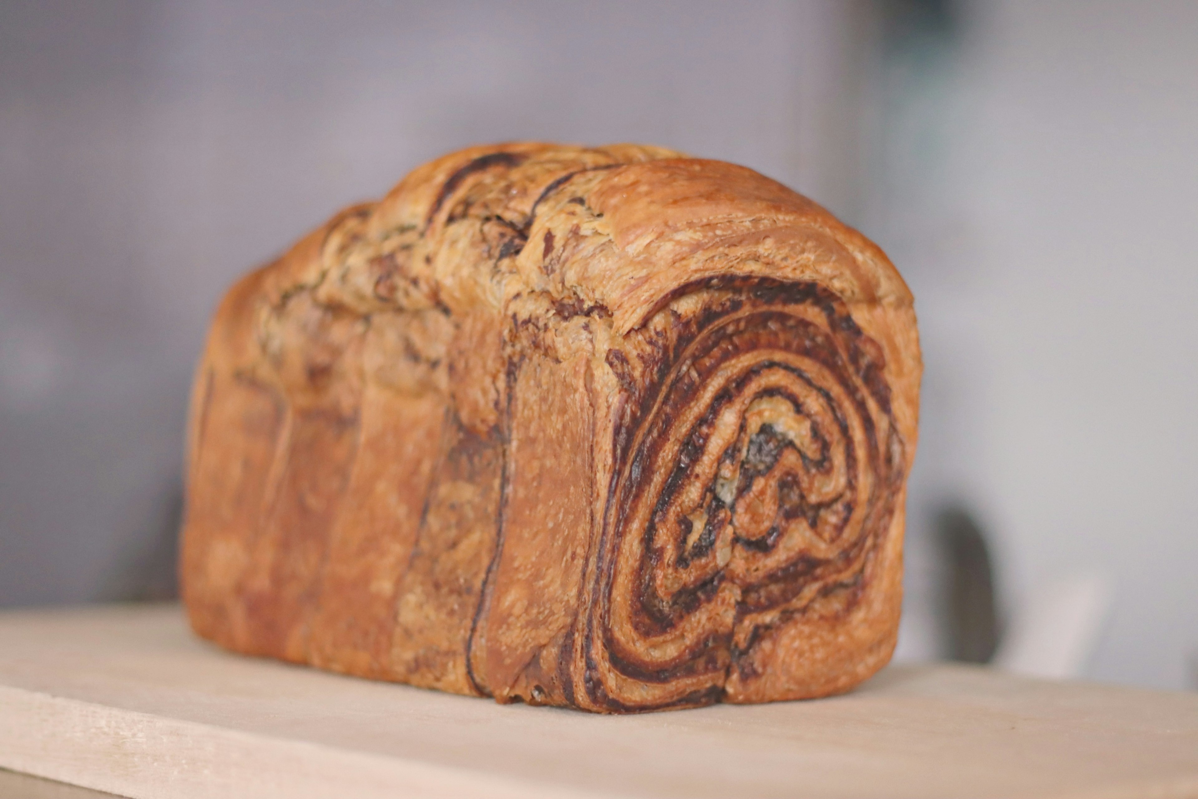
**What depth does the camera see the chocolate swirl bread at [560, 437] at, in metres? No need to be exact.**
About 0.50 metres

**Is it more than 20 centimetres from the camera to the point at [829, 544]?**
Yes

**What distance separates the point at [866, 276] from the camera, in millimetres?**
About 519 millimetres

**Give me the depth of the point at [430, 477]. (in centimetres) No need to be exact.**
About 55 centimetres

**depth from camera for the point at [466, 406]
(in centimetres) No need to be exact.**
About 54 centimetres

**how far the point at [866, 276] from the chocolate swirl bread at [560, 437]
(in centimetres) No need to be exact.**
About 9 centimetres

